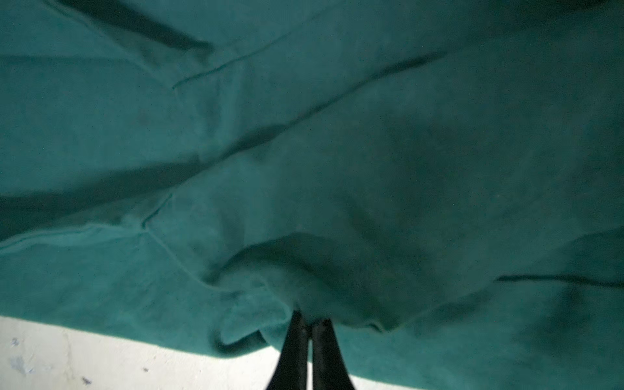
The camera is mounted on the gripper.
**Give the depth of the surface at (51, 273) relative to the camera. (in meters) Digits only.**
0.133

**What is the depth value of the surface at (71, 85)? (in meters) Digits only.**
0.110

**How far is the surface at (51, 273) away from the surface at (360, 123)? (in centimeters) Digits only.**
19.6

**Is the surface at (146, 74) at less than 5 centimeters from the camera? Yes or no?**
No.

